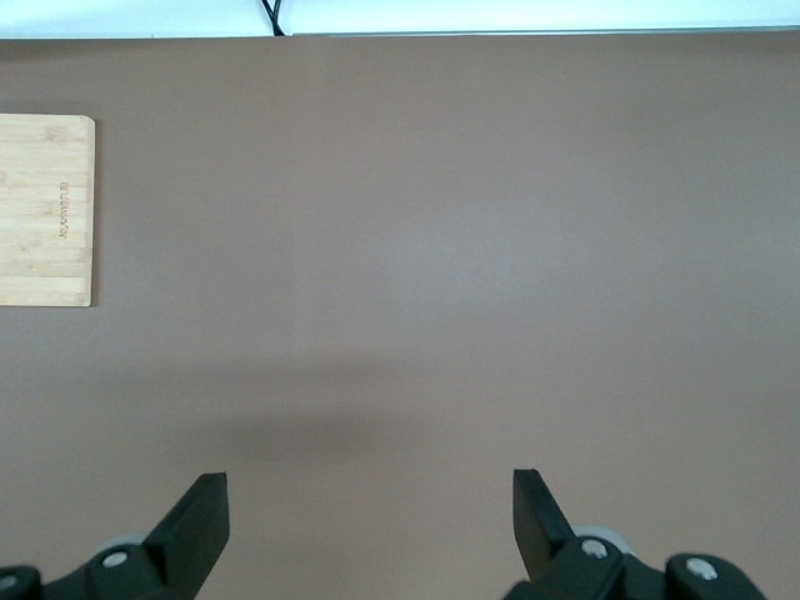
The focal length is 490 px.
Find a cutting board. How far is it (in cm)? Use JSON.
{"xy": [45, 149], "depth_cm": 59.9}
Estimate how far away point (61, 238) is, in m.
0.599
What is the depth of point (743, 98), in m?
0.614
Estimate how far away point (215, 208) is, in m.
0.614
